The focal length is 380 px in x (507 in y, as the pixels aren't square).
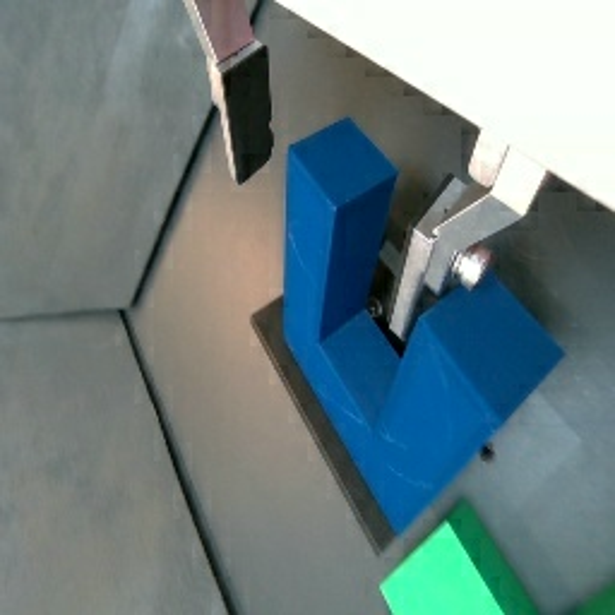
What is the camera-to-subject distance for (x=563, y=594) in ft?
0.53

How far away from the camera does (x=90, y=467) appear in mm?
317

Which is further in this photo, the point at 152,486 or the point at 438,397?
the point at 152,486

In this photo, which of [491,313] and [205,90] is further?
[205,90]

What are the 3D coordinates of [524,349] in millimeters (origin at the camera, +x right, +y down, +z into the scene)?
(65, 9, 108)

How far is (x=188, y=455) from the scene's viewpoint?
1.040ft

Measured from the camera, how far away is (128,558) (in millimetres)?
287

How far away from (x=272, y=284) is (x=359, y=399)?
11.7 centimetres

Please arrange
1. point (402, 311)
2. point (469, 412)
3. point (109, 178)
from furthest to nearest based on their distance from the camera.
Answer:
1. point (109, 178)
2. point (402, 311)
3. point (469, 412)

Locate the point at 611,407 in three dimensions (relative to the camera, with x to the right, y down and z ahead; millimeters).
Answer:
(129, 31, 155)

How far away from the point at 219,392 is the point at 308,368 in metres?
0.12

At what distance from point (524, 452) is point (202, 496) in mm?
235

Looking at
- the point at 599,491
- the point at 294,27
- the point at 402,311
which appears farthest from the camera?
the point at 294,27

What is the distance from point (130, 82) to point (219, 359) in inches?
7.19

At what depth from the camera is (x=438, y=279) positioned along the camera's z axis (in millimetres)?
115

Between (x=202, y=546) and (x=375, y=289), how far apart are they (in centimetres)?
20.6

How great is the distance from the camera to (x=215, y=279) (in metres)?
0.30

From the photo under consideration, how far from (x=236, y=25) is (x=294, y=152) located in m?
0.04

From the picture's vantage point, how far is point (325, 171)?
0.14 m

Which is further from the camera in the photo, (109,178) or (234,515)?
(109,178)

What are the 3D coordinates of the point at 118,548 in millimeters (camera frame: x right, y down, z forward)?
(-142, 142, 290)

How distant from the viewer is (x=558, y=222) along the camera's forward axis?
168 millimetres

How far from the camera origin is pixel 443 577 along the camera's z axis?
163 millimetres
